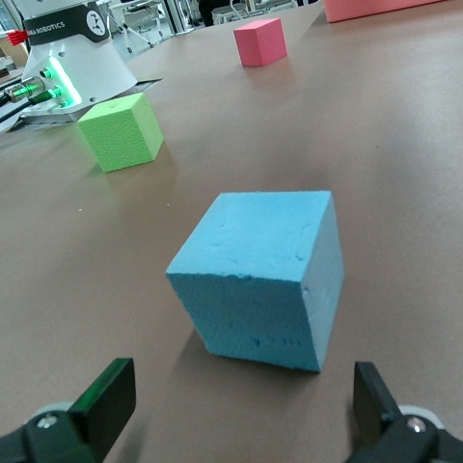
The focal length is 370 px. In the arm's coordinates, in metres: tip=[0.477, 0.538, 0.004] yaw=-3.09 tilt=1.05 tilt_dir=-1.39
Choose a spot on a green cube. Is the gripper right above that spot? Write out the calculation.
Green cube: pixel (121, 129)
Going straight down, the gripper lands at: (256, 387)
Gap right in the image ≈ -0.142 m
Gap up in the image ≈ 0.289 m
Image right, in the arm's axes = (cos(yaw), sin(yaw)) = (cos(-3.09), sin(-3.09)) = (-0.999, -0.052)
Image up, in the arm's axes = (-sin(yaw), cos(yaw)) = (0.052, -0.999)
Move = gap right * image right + gap up * image up = -0.142 * (-0.999, -0.052) + 0.289 * (0.052, -0.999) = (0.157, -0.281) m
Goal = tip + move = (0.477, 0.538) + (0.157, -0.281) = (0.634, 0.257) m
Length of the move = sqrt(0.157^2 + (-0.281)^2) = 0.322 m
Lined up (within 0.02 m)? 0.322 >= 0.02, so no
